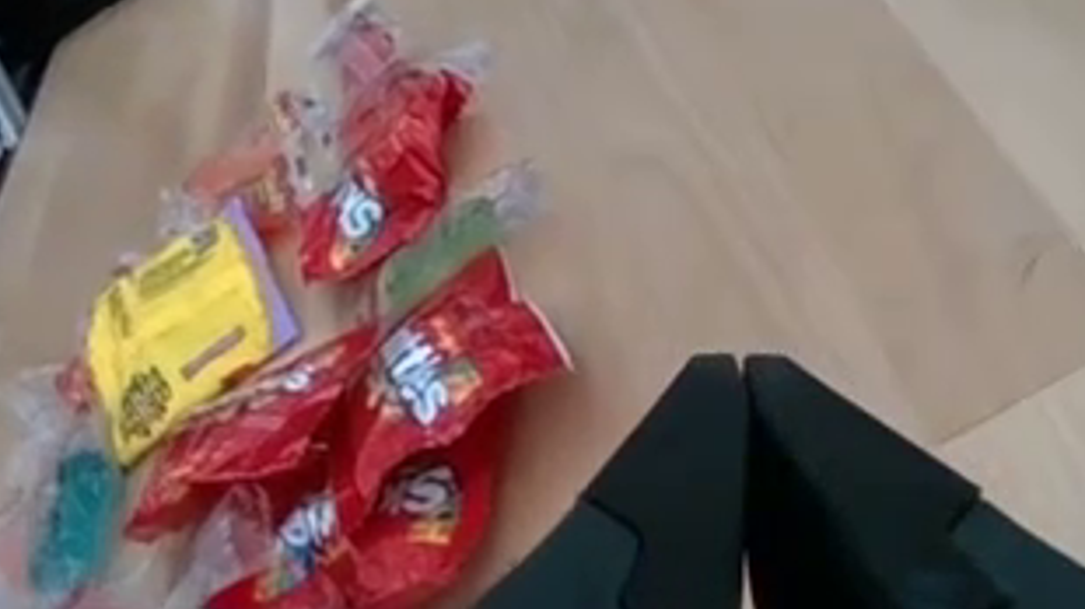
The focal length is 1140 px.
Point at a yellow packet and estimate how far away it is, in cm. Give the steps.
Location: (190, 316)
Edges: (98, 390), (269, 261)
Span in pixels = √((269 − 98)² + (390 − 261)²) = 214 px
Actual span ≈ 7.5 cm
Distance from the camera = focal length × actual span ÷ span in pixels = 1140 × 7.5 ÷ 214 = 40.0 cm
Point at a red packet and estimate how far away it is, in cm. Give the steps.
Location: (470, 348)
Edges: (346, 444), (531, 305)
Span in pixels = √((531 − 346)² + (444 − 305)²) = 231 px
Actual span ≈ 6.0 cm
Distance from the camera = focal length × actual span ÷ span in pixels = 1140 × 6.0 ÷ 231 = 29.6 cm
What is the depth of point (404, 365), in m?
0.302
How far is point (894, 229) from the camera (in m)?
0.272
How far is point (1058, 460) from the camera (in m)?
0.215
